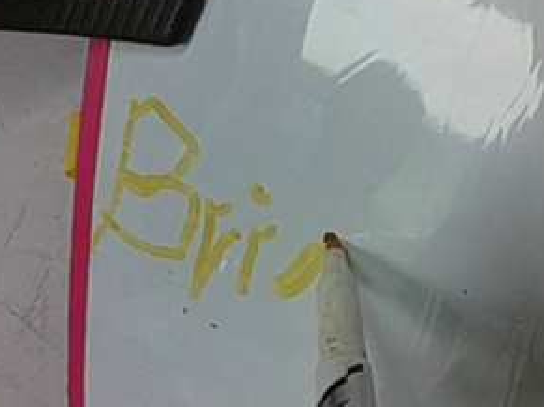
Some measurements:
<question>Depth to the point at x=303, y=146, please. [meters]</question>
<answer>0.13</answer>
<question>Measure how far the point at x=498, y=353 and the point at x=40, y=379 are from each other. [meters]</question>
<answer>0.23</answer>
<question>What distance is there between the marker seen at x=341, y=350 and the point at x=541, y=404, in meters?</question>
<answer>0.05</answer>
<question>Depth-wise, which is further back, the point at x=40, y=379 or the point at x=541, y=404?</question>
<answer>point at x=40, y=379</answer>
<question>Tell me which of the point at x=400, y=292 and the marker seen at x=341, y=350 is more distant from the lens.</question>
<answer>point at x=400, y=292</answer>
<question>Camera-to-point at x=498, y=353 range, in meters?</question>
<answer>0.13</answer>
